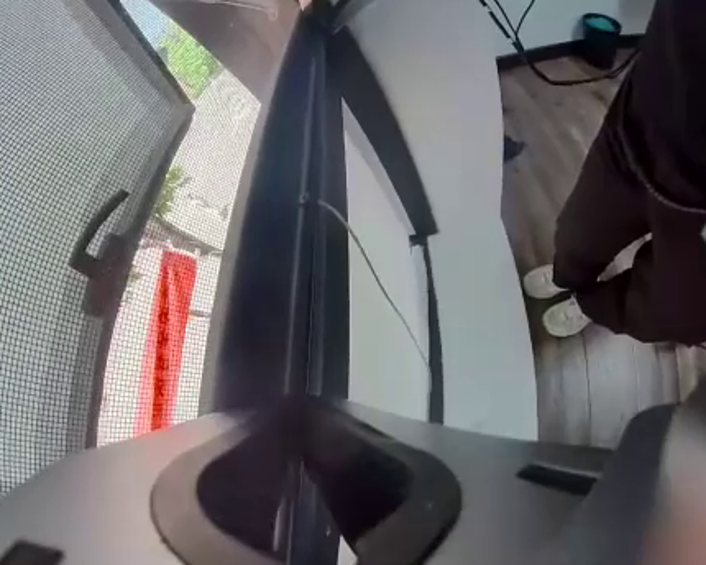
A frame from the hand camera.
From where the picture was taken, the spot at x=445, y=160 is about 65.0 cm away.
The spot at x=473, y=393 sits 78.0 cm from the camera.
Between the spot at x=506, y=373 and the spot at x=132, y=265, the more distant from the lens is the spot at x=506, y=373.
